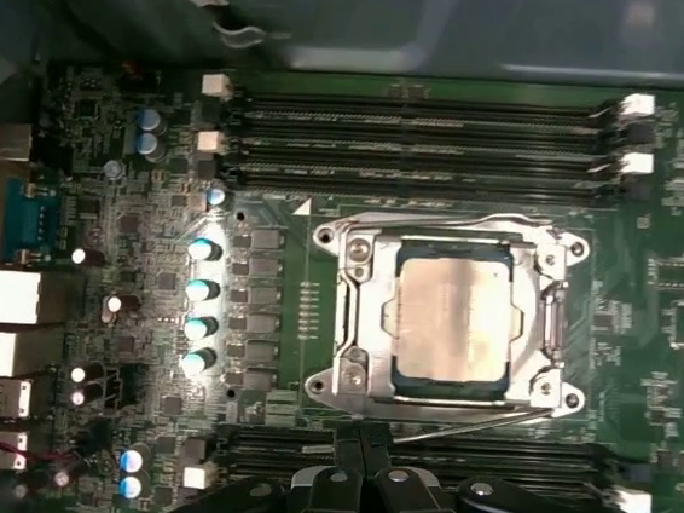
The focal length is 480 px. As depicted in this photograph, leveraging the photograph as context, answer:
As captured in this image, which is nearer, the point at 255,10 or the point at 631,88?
the point at 255,10

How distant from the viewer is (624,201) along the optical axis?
18.4 cm

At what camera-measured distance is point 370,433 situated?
147mm

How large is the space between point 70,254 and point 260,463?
0.107 metres

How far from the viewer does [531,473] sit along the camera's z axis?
0.175m

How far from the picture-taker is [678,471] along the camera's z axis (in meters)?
0.179

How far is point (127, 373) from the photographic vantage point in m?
0.178

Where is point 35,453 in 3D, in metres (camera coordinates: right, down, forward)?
(-0.109, 0.070, 0.166)

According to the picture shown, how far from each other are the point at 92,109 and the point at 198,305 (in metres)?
0.087

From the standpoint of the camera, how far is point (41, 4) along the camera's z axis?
139 millimetres

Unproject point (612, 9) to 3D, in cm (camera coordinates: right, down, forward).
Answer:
(7.9, -7.2, 14.1)

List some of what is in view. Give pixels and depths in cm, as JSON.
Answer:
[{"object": "socket", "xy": [355, 315], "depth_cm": 17.6}, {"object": "green board", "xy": [104, 315], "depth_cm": 17.6}]

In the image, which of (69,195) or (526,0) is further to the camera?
(69,195)

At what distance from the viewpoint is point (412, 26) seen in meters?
0.156

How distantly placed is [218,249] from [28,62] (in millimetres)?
84

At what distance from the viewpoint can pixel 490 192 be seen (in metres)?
0.181

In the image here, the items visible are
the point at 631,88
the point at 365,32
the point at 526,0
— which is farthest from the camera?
the point at 631,88

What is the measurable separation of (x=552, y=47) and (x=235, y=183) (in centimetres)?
12.0
